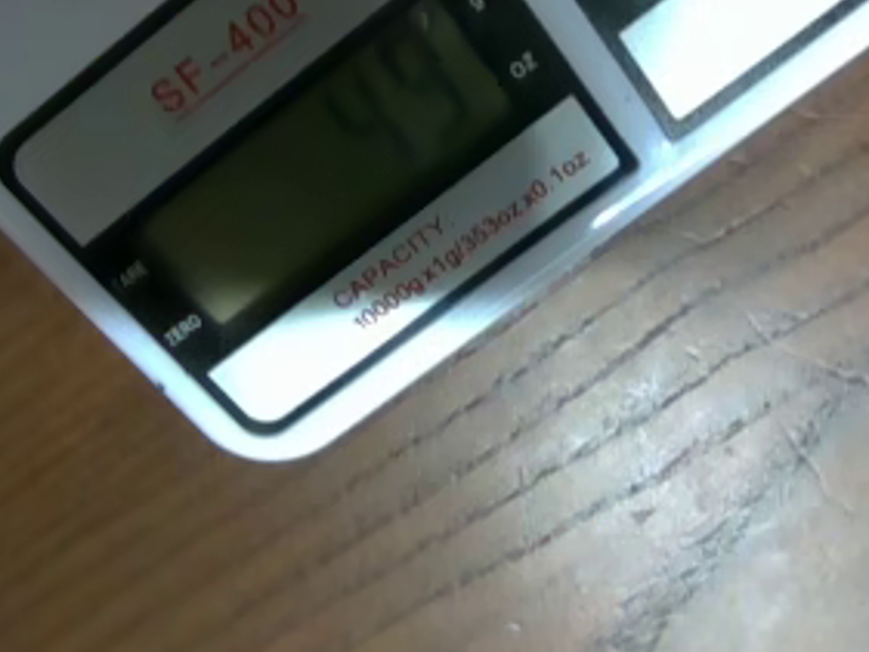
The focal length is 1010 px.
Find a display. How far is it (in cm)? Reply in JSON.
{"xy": [372, 137], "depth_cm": 13.6}
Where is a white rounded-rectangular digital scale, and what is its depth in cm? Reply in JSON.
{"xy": [316, 26], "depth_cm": 13.0}
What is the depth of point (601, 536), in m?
0.172
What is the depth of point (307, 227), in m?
0.139
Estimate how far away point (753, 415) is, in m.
0.167
